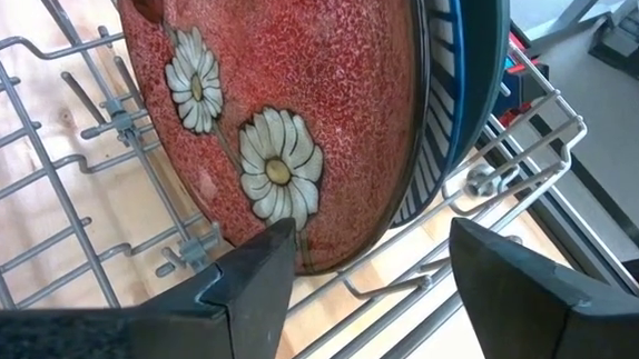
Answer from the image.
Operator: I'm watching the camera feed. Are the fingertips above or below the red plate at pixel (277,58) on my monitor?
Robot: Below.
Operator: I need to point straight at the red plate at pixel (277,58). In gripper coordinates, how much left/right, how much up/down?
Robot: 42 mm to the left, 46 mm up.
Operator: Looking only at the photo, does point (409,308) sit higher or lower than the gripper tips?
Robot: Lower.
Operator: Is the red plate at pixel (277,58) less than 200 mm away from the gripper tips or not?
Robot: Yes.
